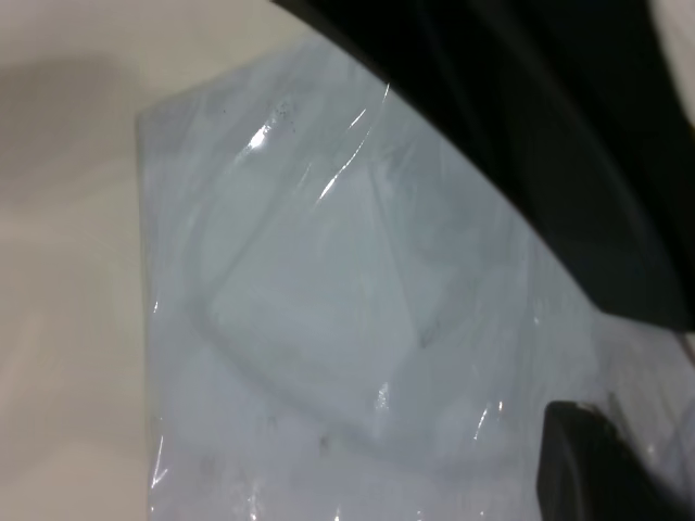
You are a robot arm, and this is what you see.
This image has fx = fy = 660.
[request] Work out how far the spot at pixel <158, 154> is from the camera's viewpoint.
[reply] ~34.2cm
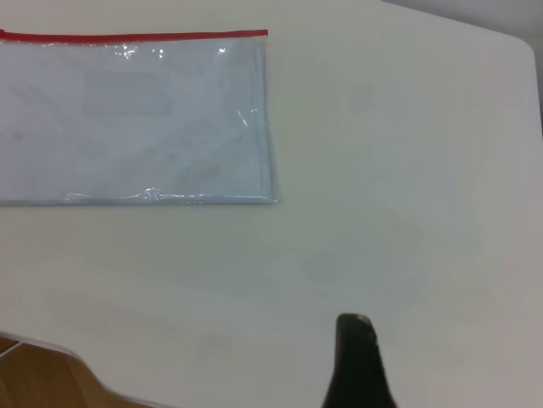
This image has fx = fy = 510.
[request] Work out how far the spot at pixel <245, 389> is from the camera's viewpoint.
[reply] ~44.0cm
